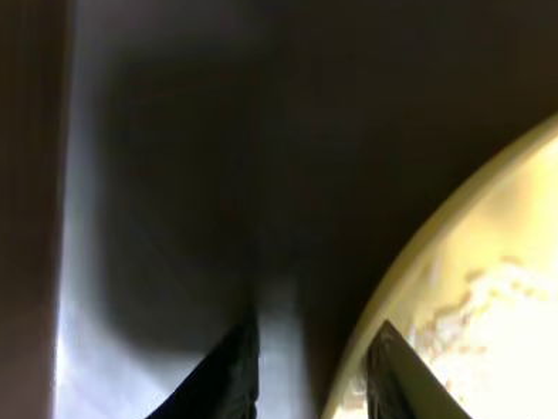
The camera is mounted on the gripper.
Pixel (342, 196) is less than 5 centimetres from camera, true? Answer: Nope
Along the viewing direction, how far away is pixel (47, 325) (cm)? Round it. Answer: 9 centimetres
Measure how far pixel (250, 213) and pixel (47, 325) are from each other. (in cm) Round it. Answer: 4 centimetres
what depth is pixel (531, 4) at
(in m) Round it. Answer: 0.08 metres
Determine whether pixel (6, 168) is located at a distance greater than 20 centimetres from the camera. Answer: Nope
